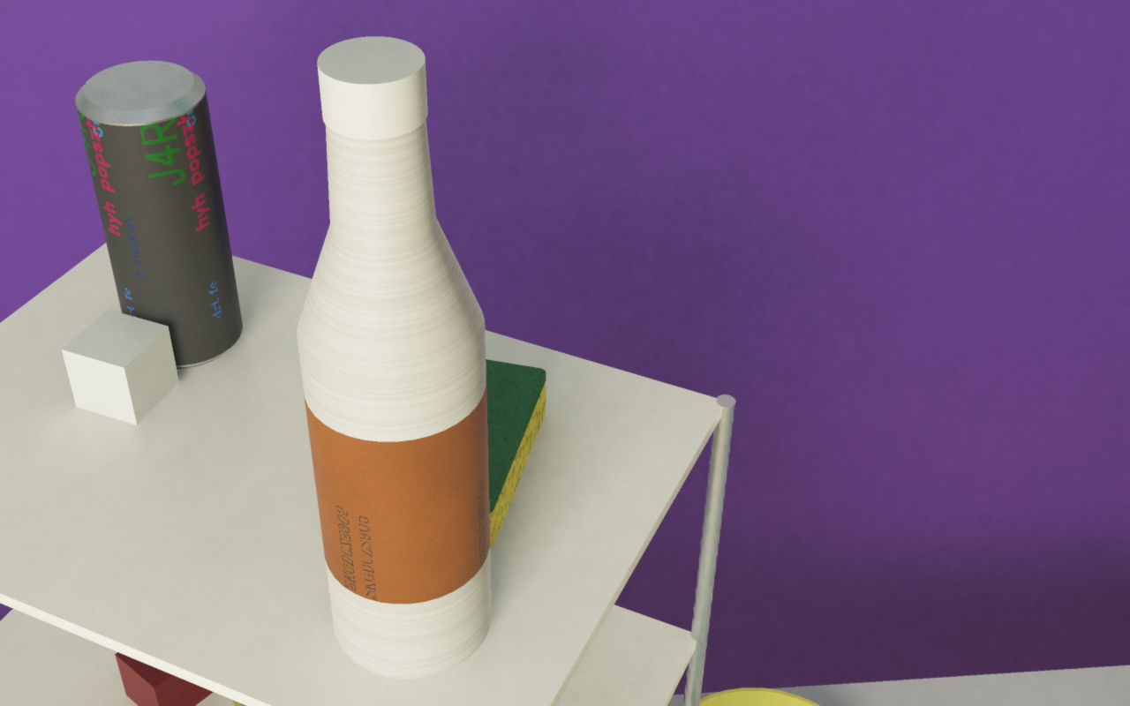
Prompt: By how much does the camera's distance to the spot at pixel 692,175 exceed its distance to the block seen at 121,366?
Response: 53.2 centimeters

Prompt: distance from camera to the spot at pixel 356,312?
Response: 41.8 centimeters

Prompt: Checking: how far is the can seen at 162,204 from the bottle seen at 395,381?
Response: 21.7 centimeters

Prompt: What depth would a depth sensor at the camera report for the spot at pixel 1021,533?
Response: 143.0 centimeters

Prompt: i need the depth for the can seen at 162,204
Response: 59.1 centimeters

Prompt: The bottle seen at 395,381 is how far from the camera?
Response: 42.4 centimeters

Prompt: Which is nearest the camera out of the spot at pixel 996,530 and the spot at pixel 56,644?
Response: the spot at pixel 56,644

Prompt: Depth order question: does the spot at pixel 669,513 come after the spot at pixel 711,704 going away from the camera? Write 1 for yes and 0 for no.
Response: 1

